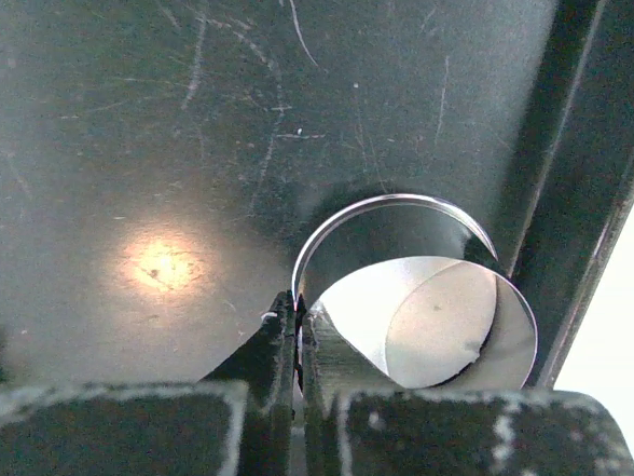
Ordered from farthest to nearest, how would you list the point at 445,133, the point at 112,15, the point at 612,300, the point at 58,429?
the point at 612,300 > the point at 445,133 > the point at 112,15 > the point at 58,429

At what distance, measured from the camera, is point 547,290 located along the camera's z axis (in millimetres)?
161

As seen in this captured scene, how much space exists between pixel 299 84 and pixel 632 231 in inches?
5.20

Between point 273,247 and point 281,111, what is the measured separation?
0.149 feet

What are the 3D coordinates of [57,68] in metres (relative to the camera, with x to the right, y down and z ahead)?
(-0.071, -0.046, 0.125)

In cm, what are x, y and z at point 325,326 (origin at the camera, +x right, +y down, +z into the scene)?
(0.2, 2.1, 11.2)

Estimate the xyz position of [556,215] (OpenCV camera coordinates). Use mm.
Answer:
(79, -7, 154)

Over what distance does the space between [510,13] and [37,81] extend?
0.434 feet

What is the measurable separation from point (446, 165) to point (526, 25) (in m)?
0.044

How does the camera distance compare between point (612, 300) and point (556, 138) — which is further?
point (612, 300)

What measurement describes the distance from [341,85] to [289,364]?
0.083 meters

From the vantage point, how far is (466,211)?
6.22 inches

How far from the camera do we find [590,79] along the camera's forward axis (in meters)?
0.138

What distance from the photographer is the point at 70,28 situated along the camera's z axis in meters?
0.120

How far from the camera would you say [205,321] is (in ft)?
0.552

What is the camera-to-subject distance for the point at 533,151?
150 mm

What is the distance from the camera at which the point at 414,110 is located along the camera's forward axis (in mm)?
140

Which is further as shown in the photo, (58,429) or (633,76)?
(633,76)

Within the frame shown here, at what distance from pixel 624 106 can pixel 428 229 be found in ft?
0.206

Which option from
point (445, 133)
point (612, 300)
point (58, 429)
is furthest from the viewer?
point (612, 300)

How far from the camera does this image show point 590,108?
5.47 inches

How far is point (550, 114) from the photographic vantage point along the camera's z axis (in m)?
0.145

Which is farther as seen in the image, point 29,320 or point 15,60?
point 29,320
